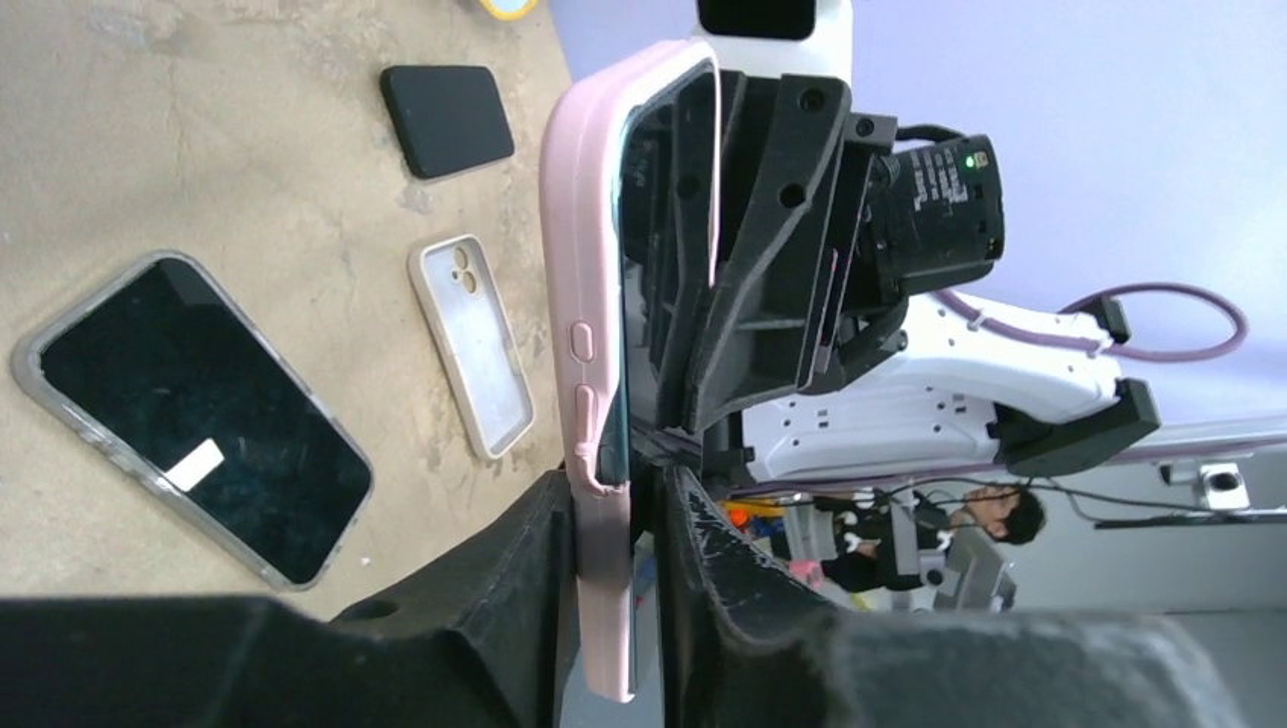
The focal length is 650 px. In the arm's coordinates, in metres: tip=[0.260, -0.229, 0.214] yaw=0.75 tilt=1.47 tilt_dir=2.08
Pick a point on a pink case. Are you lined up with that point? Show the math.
Pink case: pixel (592, 109)
Spot straight below the gripper: (57, 549)
Gap right in the image ≈ -0.070 m, after correcting for the viewing angle (in raw pixels, the point is right of the landing spot)
Gap up in the image ≈ 0.034 m
Image right, in the arm's axes = (cos(yaw), sin(yaw)) = (cos(0.75), sin(0.75)) = (0.732, 0.682)
Image up, in the arm's axes = (-sin(yaw), cos(yaw)) = (-0.682, 0.732)
Move = gap right · image right + gap up · image up = -0.070 · (0.732, 0.682) + 0.034 · (-0.682, 0.732) = (-0.074, -0.023) m
Target = tip + move = (0.260, -0.229) + (-0.074, -0.023) = (0.186, -0.252) m
Distance to move = √((-0.074)² + (-0.023)²) = 0.077 m
Lined up (within 0.02 m)? 0.077 ≥ 0.02, so no
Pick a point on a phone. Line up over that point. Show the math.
Phone: pixel (149, 367)
Spot straight below the gripper: (57, 549)
Gap right in the image ≈ 0.000 m
Gap up in the image ≈ 0.067 m
Image right, in the arm's axes = (cos(yaw), sin(yaw)) = (cos(0.75), sin(0.75)) = (0.732, 0.682)
Image up, in the arm's axes = (-sin(yaw), cos(yaw)) = (-0.682, 0.732)
Move = gap right · image right + gap up · image up = 0.000 · (0.732, 0.682) + 0.067 · (-0.682, 0.732) = (-0.046, 0.049) m
Target = tip + move = (0.260, -0.229) + (-0.046, 0.049) = (0.214, -0.180) m
Distance to move = √((-0.046)² + 0.049²) = 0.067 m
Already lined up (within 0.02 m)? 0.067 ≥ 0.02, so no
